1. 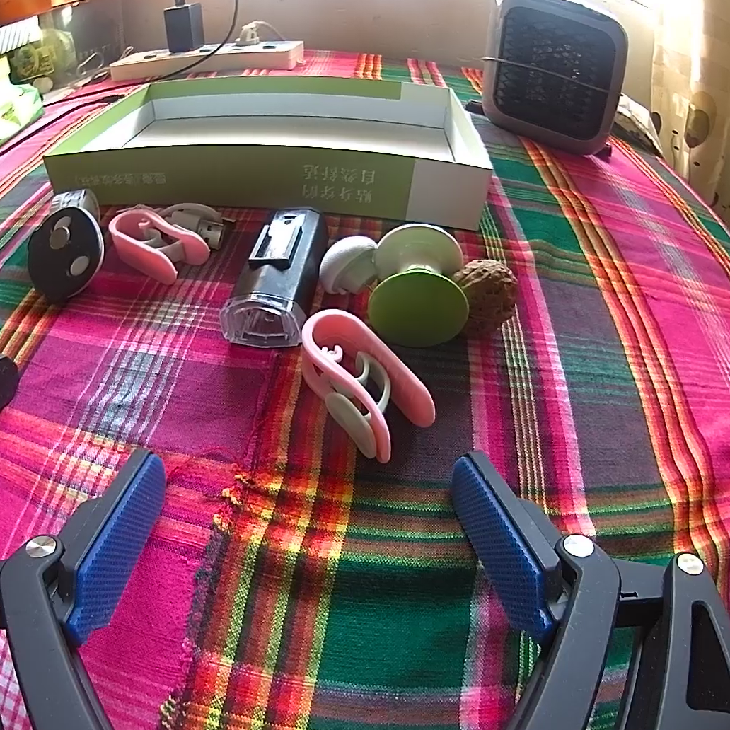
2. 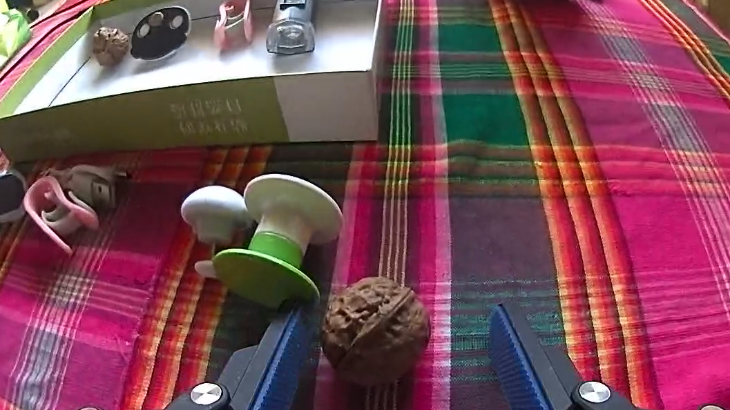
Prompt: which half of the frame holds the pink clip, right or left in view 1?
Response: Left.

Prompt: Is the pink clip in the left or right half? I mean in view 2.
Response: Left.

